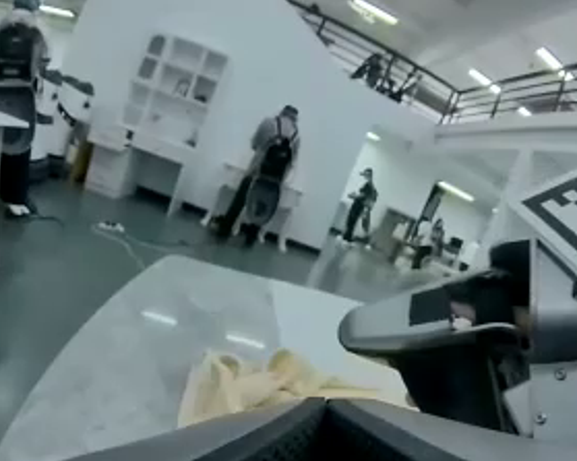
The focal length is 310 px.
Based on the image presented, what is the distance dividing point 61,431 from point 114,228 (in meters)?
2.592

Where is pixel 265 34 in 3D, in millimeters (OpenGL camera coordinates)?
(-308, 2361, -3451)

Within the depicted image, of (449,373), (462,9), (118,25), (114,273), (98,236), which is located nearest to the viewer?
(449,373)

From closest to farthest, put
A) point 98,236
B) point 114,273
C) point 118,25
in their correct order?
point 114,273 < point 98,236 < point 118,25

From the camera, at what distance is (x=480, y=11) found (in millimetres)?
4986

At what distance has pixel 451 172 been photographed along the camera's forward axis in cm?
650.7

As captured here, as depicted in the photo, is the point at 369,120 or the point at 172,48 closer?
the point at 172,48

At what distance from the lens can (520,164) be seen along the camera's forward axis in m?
3.302

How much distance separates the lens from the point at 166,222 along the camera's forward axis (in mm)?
3087

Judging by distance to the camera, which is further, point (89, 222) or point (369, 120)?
point (369, 120)

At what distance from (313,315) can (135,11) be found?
4.247m

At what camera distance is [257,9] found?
3354mm

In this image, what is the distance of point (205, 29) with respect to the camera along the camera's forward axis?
3.325 m

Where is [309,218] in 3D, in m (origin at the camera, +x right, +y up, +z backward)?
(0.271, 0.165, -4.099)

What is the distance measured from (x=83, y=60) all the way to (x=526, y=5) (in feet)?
21.837

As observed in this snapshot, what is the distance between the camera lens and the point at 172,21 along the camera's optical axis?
3244mm

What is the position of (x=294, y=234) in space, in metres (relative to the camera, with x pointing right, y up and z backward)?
(0.081, -0.053, -4.113)

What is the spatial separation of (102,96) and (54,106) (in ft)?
2.472

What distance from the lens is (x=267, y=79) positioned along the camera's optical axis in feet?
11.791

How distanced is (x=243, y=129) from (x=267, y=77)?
2.276 feet

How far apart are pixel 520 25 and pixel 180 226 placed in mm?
6095

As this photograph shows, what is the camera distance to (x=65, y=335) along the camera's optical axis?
45.73 inches
